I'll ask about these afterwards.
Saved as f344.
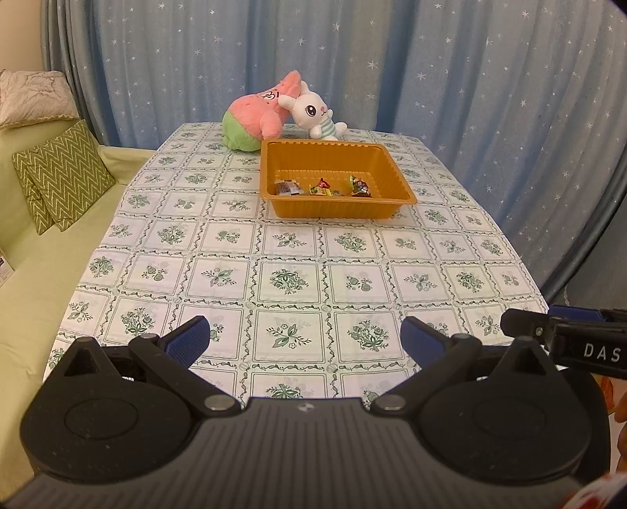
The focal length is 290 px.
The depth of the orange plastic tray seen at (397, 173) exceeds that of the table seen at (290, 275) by 122mm.
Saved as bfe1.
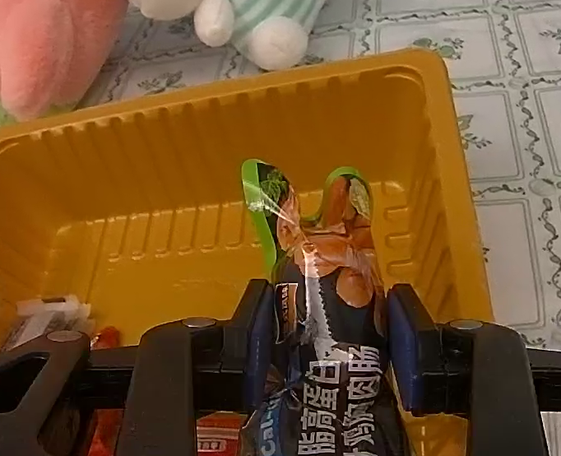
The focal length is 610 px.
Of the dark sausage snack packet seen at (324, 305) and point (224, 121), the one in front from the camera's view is the dark sausage snack packet seen at (324, 305).
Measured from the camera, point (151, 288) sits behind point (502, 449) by 264mm.
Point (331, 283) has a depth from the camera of 137mm.
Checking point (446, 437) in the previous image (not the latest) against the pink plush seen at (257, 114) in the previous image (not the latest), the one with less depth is point (446, 437) in the previous image (not the latest).
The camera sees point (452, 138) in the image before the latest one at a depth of 935mm.
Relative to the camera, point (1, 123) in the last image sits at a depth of 417mm.
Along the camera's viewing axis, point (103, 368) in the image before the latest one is 64mm out.
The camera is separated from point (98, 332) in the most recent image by 316mm.
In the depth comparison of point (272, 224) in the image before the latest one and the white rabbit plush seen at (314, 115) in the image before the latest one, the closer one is point (272, 224) in the image before the latest one.
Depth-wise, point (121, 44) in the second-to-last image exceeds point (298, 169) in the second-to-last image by 222mm.
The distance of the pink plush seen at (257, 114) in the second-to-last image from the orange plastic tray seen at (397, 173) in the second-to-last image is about 342mm.
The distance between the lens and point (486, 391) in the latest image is 76mm.
